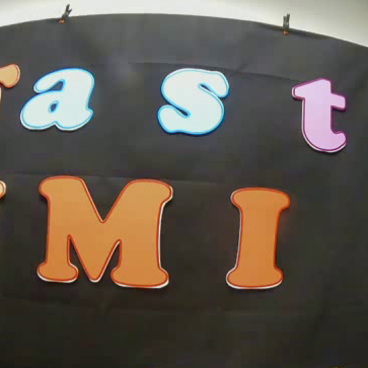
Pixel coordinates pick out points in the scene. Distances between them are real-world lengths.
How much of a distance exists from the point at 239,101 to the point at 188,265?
55.2 cm

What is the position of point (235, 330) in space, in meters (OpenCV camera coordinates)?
(0.136, 0.470, 0.828)

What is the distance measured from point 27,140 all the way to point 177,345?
2.588 ft

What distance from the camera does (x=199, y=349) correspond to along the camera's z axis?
81.2cm

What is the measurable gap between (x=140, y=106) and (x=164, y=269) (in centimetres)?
51.5

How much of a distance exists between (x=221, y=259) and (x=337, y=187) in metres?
0.43

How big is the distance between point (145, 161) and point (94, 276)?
14.66 inches

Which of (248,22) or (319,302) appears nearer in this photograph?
(319,302)

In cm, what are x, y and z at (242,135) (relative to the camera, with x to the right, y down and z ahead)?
(16.4, -16.1, 91.8)

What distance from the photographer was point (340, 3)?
1.30 m

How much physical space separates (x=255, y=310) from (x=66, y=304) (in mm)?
538

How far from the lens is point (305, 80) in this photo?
3.172 ft

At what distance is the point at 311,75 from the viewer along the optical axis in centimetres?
97.4

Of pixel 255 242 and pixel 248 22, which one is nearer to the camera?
pixel 255 242

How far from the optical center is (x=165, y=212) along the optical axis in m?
0.86

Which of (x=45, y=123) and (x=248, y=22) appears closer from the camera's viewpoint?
(x=45, y=123)

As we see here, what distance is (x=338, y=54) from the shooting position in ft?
3.30

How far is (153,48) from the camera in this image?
94.5 centimetres

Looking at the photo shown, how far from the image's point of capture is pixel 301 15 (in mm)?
1202

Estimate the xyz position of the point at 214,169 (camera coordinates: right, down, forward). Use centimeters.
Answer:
(8.2, -4.5, 89.4)

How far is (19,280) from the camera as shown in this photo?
805 mm
